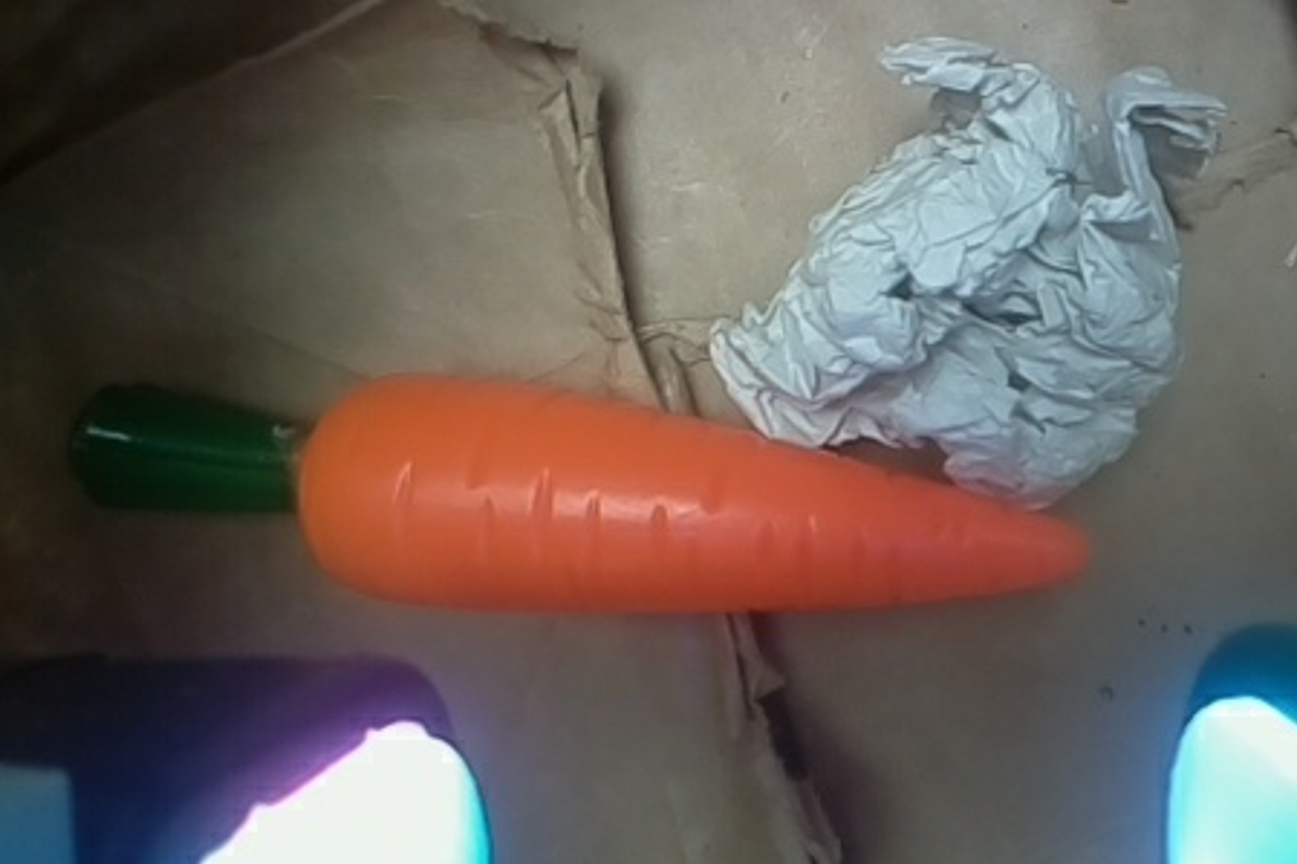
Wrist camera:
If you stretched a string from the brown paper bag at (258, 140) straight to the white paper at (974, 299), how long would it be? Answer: That's roughly 9.7 cm.
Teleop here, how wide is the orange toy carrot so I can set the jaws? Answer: About 2.4 cm.
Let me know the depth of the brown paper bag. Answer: Maybe 12.5 cm.
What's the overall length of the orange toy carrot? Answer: around 12.6 cm
